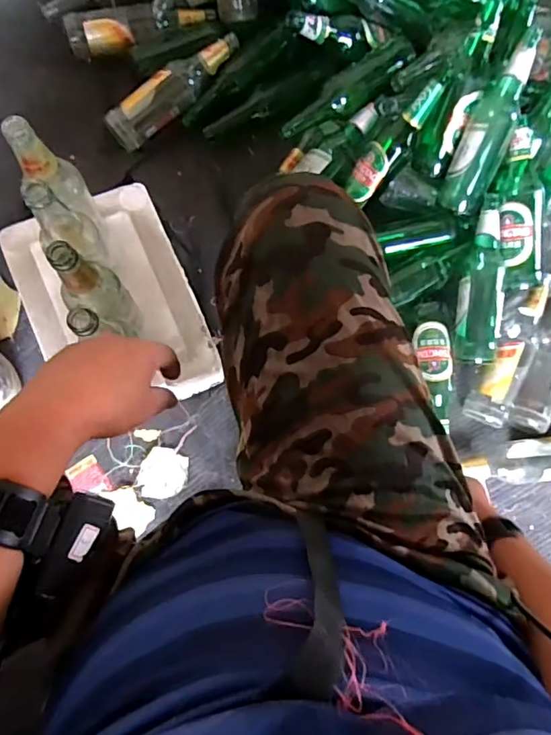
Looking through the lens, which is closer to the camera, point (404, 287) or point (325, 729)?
point (325, 729)

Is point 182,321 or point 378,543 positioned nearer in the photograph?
point 378,543

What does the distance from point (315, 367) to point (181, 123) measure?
2.186ft

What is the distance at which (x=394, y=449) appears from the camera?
1.383 ft

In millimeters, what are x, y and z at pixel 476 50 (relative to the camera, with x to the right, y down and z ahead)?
(297, -469, 767)

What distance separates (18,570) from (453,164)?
0.792 metres

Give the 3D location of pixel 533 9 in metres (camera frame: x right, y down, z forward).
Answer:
(0.382, -0.530, 0.771)

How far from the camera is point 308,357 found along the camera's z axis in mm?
440

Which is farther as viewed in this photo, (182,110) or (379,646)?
(182,110)

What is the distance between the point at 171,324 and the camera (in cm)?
76.0

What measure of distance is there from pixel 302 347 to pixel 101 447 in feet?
1.727

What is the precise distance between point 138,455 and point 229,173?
51.1 centimetres

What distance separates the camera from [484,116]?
31.05 inches

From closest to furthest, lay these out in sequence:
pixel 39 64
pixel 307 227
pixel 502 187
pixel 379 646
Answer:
pixel 379 646 < pixel 307 227 < pixel 502 187 < pixel 39 64

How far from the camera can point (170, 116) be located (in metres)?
0.901

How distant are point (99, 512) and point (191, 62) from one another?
797 millimetres

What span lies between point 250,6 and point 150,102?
24.8 centimetres

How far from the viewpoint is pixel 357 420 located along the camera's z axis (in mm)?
422

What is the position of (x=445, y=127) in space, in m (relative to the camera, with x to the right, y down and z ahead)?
(0.269, -0.380, 0.824)

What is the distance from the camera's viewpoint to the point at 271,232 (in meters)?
0.457

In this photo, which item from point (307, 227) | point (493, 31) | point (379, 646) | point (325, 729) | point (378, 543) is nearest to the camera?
point (325, 729)

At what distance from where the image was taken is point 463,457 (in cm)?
88.4

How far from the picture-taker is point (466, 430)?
88.9 cm
